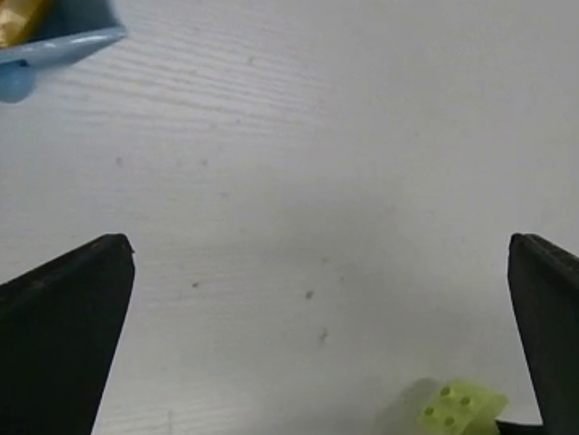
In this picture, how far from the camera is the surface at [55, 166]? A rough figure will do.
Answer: ~29 cm
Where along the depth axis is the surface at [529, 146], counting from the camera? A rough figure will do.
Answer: ~47 cm
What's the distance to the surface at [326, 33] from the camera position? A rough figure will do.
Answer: ~37 cm
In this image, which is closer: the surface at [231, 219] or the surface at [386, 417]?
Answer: the surface at [231, 219]
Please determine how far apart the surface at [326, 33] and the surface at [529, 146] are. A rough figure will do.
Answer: ~20 cm
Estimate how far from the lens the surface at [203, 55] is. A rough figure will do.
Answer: ~33 cm
